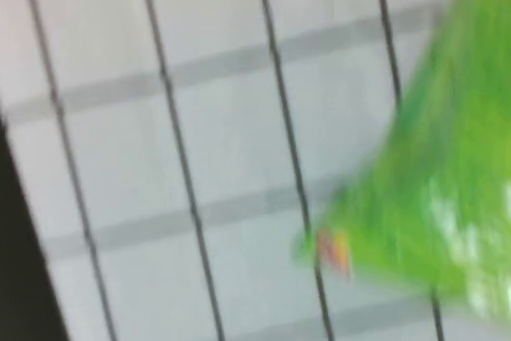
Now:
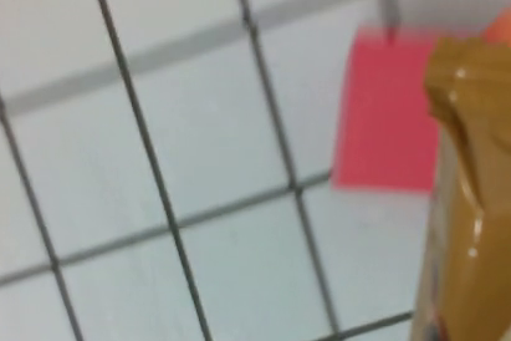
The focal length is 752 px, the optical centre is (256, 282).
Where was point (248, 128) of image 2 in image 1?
out of view
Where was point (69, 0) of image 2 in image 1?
out of view
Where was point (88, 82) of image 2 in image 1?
out of view
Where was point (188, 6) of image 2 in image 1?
out of view
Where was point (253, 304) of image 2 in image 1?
out of view
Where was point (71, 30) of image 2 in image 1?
out of view
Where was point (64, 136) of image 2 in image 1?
out of view
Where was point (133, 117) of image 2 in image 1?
out of view
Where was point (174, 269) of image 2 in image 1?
out of view
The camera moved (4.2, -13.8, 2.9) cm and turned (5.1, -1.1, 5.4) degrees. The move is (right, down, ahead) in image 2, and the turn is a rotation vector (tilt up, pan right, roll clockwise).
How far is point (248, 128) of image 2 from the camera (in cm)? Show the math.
Same point in image 1: out of view, so can't triangulate
Depth by eye: about 23.9 cm
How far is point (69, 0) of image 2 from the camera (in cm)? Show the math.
Same point in image 1: out of view, so can't triangulate
Depth by eye: about 24.3 cm
